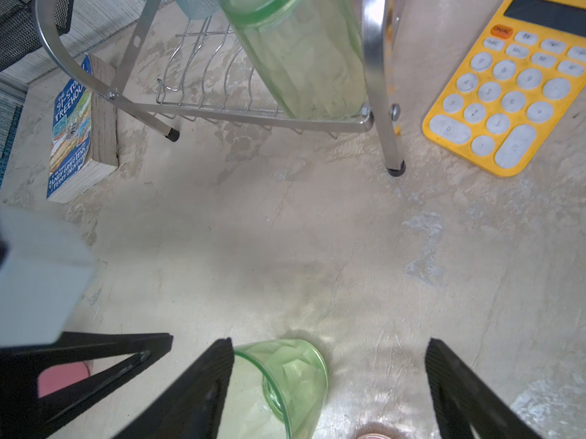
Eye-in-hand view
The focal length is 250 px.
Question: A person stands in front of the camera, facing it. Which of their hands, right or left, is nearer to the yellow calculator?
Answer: Left

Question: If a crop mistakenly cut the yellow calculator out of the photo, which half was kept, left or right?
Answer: Left

